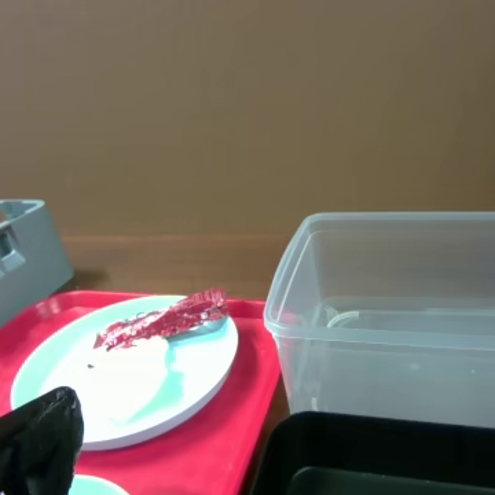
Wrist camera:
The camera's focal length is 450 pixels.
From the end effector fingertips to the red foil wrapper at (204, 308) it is 33.1 cm.
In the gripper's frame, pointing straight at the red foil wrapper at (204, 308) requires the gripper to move down.
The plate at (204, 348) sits 32.1 cm from the gripper's fingertips.
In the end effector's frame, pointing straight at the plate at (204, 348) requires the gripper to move down.
